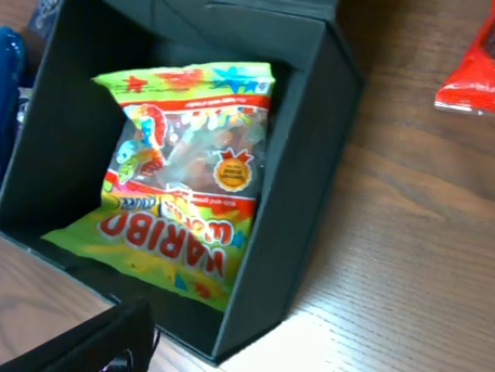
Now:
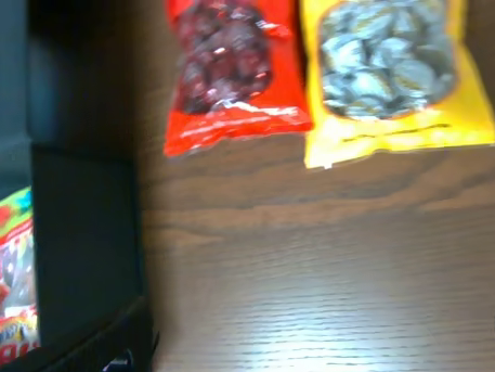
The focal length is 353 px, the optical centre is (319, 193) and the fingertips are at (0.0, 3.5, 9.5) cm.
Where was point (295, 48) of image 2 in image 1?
out of view
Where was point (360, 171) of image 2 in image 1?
out of view
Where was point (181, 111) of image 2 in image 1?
[489, 56]
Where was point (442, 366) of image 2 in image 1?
out of view
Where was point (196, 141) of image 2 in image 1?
[486, 101]
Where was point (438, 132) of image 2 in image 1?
out of view
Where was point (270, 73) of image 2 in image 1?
out of view
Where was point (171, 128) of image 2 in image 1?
[460, 72]
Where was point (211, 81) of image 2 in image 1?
out of view
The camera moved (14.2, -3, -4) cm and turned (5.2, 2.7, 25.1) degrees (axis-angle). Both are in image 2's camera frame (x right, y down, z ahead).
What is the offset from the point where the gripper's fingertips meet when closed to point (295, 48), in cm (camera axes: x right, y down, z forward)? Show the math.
In image 1: out of view, so can't triangulate
Depth ≈ 22.4 cm
Right of the camera = (x − centre x) × depth ÷ focal length = (295 − 319) × 22.4 ÷ 353 = -1.5 cm
Down from the camera = (y − centre y) × depth ÷ focal length = (48 − 193) × 22.4 ÷ 353 = -9.2 cm
Offset = (right, down, depth) − fingertips = (-1.5, -9.2, 22.4) − (0.0, 3.5, 9.5) = (-1.5, -12.7, 12.9) cm
Between the fingers? no
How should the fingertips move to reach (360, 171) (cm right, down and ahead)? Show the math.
In image 1: out of view, so can't triangulate
Depth ≈ 23.2 cm
Right of the camera = (x − centre x) × depth ÷ focal length = (360 − 319) × 23.2 ÷ 353 = 2.7 cm
Down from the camera = (y − centre y) × depth ÷ focal length = (171 − 193) × 23.2 ÷ 353 = -1.4 cm
Offset = (right, down, depth) − fingertips = (2.7, -1.4, 23.2) − (0.0, 3.5, 9.5) = (2.7, -4.9, 13.7) cm
Between the fingers? no
